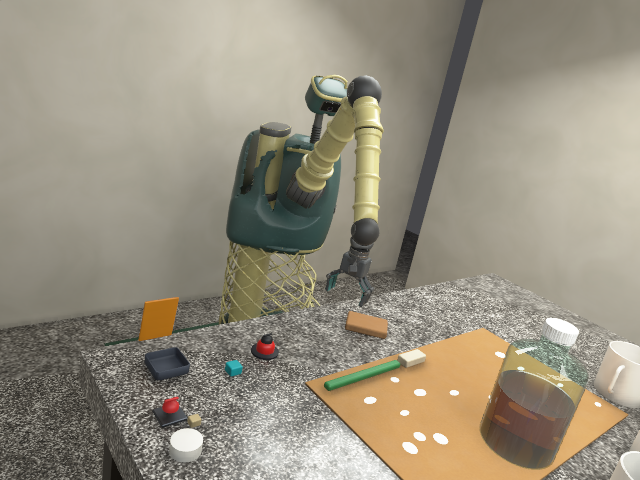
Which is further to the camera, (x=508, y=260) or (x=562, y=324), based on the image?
(x=508, y=260)

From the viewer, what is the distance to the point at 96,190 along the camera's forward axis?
253.7 cm

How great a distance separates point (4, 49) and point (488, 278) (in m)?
2.362

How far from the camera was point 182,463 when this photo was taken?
39.65 inches

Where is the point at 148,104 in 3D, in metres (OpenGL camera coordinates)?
(-0.872, 0.689, -2.533)

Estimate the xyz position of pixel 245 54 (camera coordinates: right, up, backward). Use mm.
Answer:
(-411, 1023, -2748)

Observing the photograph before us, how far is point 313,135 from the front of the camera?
2179 mm

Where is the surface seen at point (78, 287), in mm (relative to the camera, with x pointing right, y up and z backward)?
(-1294, -255, -2671)

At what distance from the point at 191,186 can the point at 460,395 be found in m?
1.981

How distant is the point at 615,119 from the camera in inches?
107.29

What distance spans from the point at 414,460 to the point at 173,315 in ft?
2.297

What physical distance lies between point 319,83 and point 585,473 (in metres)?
1.596

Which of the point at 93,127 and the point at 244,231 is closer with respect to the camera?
the point at 244,231

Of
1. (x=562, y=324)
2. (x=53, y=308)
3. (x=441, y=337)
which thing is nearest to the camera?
(x=562, y=324)

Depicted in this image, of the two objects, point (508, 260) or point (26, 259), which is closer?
point (26, 259)

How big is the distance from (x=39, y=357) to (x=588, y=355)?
237.5cm

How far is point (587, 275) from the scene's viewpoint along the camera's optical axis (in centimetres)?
289.3

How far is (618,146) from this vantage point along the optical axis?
8.932 feet

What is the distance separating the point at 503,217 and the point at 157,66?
228.7 cm

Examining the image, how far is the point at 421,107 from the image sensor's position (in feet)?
12.345

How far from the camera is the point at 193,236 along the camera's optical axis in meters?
2.982

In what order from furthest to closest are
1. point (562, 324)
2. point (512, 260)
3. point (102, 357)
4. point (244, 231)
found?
point (512, 260) > point (244, 231) > point (102, 357) > point (562, 324)

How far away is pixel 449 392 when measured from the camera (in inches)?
55.47
